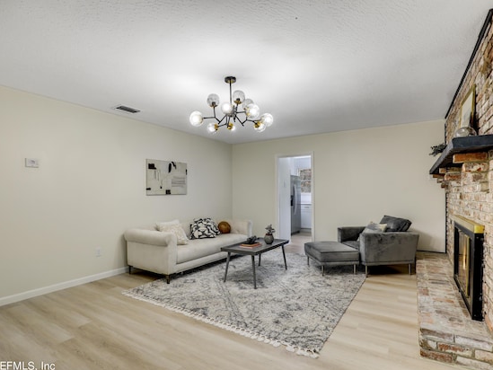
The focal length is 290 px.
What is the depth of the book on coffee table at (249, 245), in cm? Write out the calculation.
Endpoints: (239, 246), (261, 244)
Real span ≈ 29.1 cm
Span in pixels = √((261 − 239)² + (246 − 244)²) = 22 px
Depth = focal length × real span / span in pixels = 290 × 29.1 / 22 = 383.6 cm
